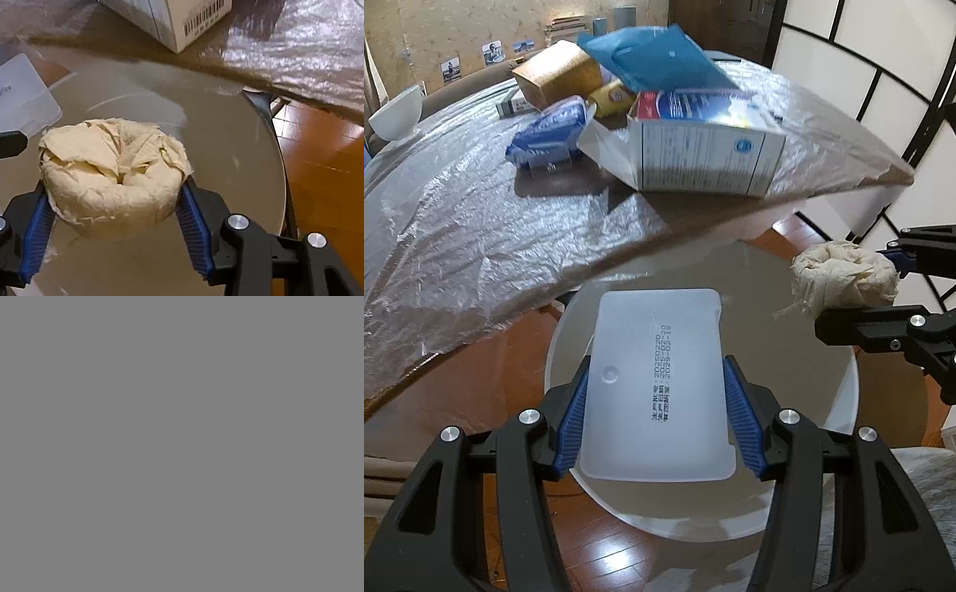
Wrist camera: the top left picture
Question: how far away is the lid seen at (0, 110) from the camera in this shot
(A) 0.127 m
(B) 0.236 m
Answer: A

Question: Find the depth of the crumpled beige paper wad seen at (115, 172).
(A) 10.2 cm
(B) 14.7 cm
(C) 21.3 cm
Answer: A

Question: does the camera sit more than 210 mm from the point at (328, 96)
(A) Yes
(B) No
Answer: B

